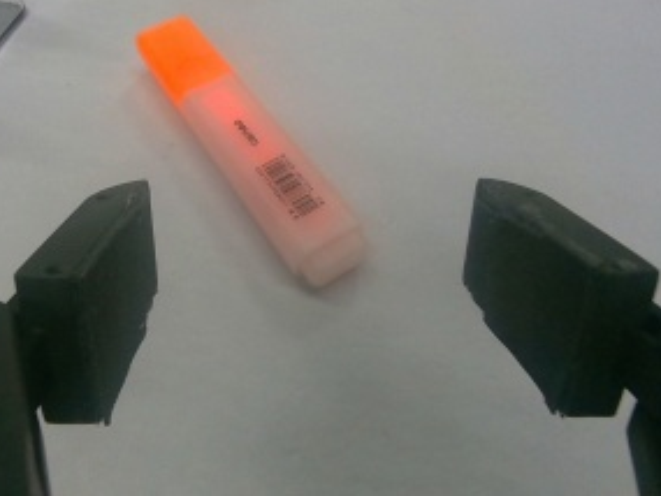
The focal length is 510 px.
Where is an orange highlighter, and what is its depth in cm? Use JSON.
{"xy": [249, 149], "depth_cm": 16.0}
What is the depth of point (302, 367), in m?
0.14
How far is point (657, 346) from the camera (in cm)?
6.5
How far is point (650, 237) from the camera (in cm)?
15.7
